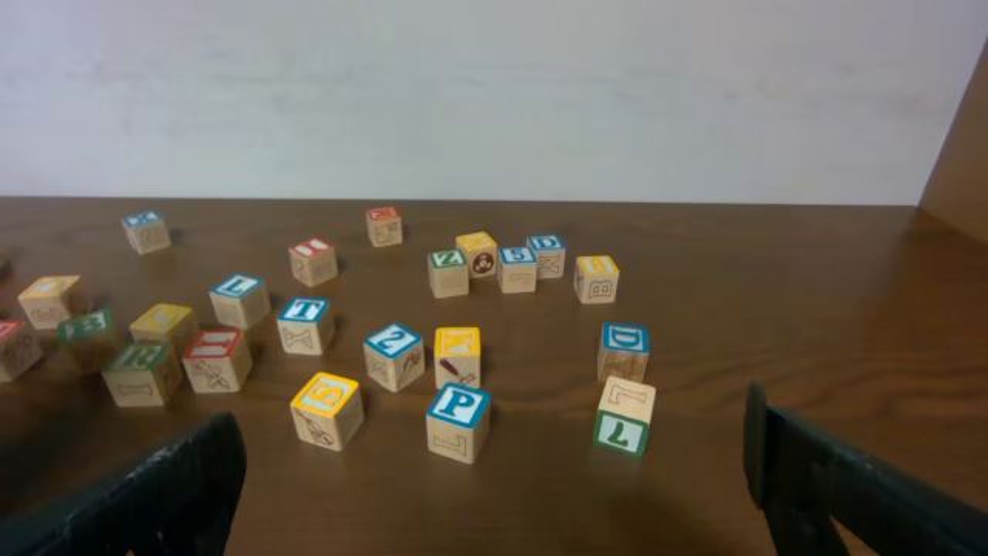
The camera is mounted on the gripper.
[request] If the yellow-faced cube at (595,277) started tipping sideways toward the patterned cube at (392,346), which side of the yellow-faced cube at (595,277), left or right as the camera sees it, would need a brace?
[reply] left
[request] From the camera's viewpoint, on which side of the yellow-faced cube at (595,277) is the patterned cube at (392,346) not located: right or left?
[reply] right
